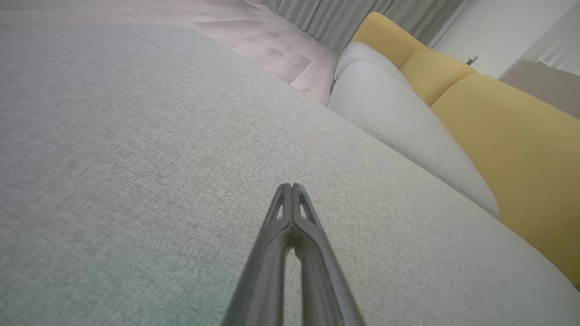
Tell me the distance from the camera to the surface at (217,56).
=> 0.33m
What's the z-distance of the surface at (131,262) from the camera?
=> 0.12m
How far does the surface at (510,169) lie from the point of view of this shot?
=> 0.75m
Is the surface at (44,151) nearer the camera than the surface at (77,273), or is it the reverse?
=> the surface at (77,273)
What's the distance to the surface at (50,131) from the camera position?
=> 0.14m
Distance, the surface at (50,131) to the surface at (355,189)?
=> 0.26m
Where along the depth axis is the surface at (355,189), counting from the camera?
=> 0.24m
